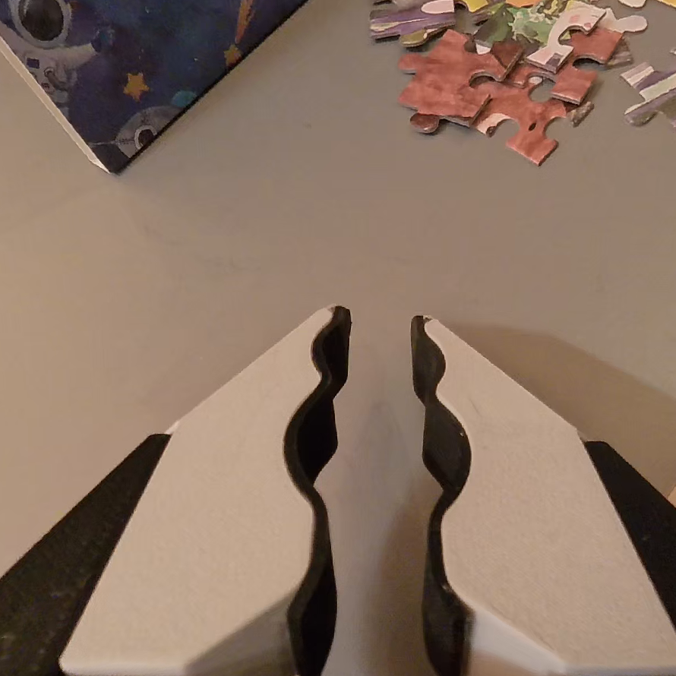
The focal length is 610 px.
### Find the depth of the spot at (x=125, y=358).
The camera is 194 mm from the spot at (x=125, y=358).

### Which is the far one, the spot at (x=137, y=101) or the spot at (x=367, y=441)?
The spot at (x=137, y=101) is farther.

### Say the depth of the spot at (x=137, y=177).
Its depth is about 226 mm.

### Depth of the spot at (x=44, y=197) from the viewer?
It's about 229 mm away.

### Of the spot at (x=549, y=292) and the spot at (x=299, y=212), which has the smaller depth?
That's the spot at (x=549, y=292).

